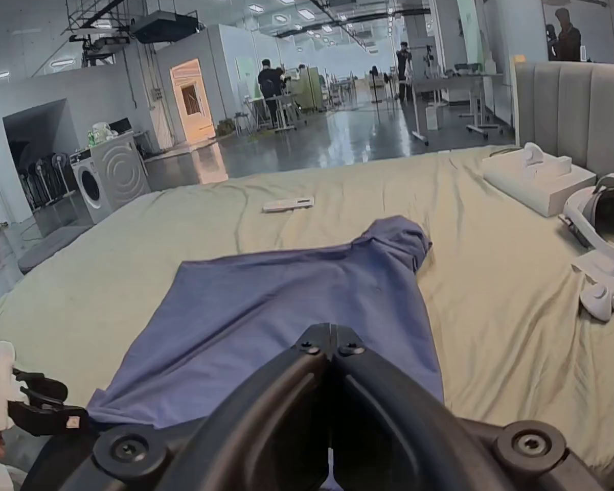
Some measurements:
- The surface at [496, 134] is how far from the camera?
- 283cm.
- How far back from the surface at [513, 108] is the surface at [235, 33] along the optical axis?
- 325cm.
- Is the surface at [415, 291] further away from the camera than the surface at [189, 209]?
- No.
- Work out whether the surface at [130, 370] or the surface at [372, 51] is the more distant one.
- The surface at [372, 51].
